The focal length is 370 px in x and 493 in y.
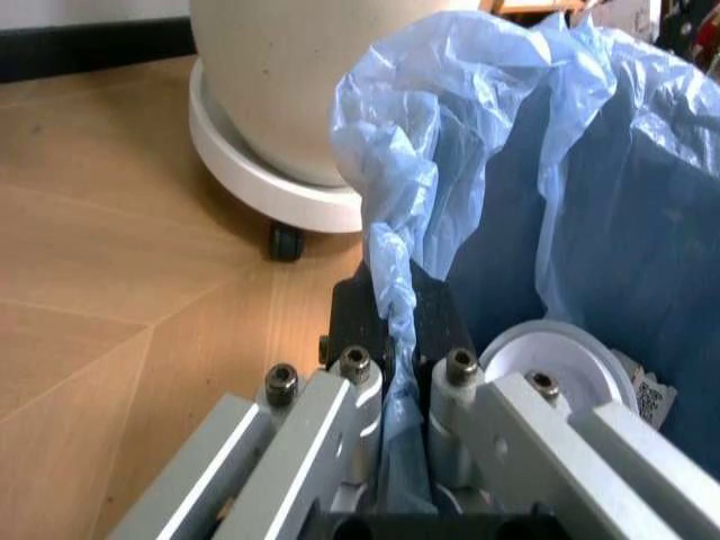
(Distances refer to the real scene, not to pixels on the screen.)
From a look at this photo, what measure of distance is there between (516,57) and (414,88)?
3.6 centimetres

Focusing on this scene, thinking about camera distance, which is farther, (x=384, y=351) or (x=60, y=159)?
(x=60, y=159)

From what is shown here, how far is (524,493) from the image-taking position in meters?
0.07

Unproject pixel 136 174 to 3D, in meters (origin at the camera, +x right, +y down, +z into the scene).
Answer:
(-0.354, -0.115, 0.579)

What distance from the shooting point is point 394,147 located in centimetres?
11.1

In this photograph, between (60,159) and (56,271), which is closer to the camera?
(56,271)

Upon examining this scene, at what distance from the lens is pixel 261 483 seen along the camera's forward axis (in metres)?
0.07

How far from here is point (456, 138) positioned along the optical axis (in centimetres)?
12.5

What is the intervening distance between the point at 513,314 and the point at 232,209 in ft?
1.61

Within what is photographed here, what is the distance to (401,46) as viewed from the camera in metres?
0.12

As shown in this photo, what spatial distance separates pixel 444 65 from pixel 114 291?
1.620 ft

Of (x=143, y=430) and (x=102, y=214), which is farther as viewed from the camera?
(x=102, y=214)

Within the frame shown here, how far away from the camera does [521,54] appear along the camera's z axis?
122 millimetres

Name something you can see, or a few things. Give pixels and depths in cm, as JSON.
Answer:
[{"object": "blue bag", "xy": [394, 280], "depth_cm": 10.6}, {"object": "white lid", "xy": [551, 356], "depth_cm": 21.2}]

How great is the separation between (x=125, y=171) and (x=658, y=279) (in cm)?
66.4

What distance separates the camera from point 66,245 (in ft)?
1.57

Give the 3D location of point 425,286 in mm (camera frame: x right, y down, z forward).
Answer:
(22, 4, 119)

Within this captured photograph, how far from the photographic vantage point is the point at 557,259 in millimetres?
211
